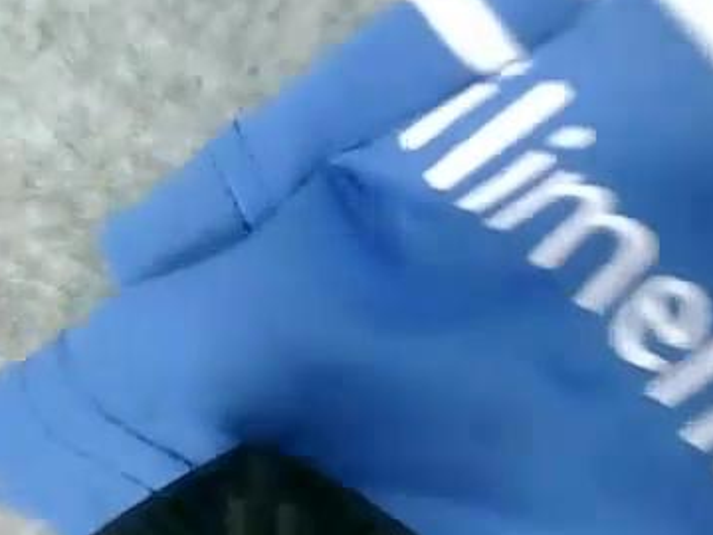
Q: Give me the depth of pixel (x=181, y=42). Answer in metres. Format: JSON
A: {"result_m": 0.127}
Q: What's the camera's distance to pixel (x=78, y=24)? Answer in metres. Format: JSON
A: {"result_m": 0.126}
Q: how far away is pixel (x=420, y=214) from the camera in this shot
Answer in metres. Format: JSON
A: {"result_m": 0.122}
Q: Depth of pixel (x=171, y=139) from the viewer? Answer in metres. Format: JSON
A: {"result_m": 0.131}
Q: Give me the depth of pixel (x=387, y=22). Answer in metres. Format: JSON
A: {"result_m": 0.124}
